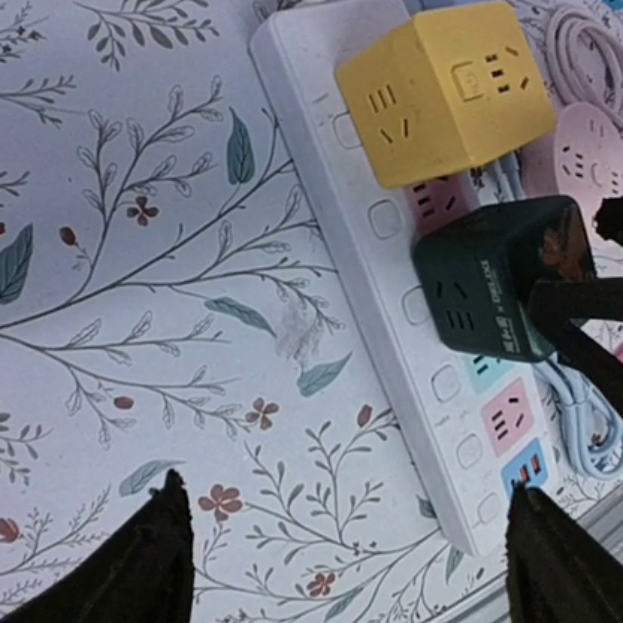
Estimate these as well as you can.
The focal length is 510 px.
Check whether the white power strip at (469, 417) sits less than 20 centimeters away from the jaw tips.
Yes
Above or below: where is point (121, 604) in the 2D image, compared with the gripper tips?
Below
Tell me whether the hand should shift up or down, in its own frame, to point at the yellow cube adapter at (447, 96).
Up
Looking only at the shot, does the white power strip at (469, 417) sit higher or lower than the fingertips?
Higher
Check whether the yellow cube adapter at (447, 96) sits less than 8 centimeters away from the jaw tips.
No
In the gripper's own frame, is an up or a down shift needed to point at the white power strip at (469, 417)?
Down
